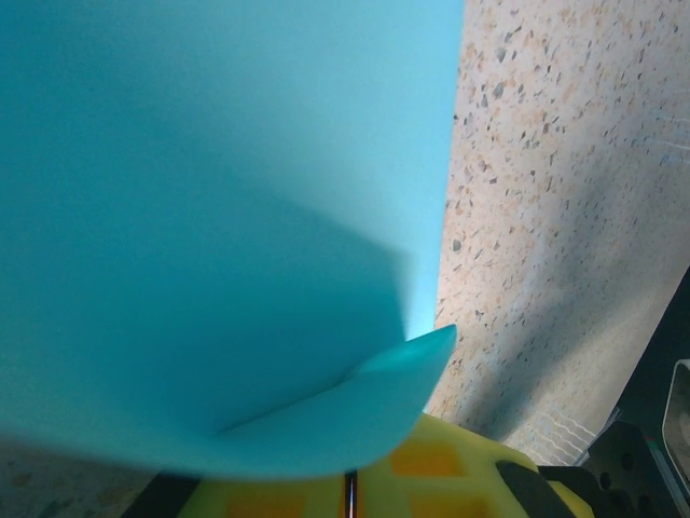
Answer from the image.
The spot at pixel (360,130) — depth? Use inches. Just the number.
2.6

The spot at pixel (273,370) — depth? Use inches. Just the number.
2.8

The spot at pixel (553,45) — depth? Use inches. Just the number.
3.7

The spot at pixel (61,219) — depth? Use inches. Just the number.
1.7

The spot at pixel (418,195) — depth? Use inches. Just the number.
3.2

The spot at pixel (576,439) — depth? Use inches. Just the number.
16.1

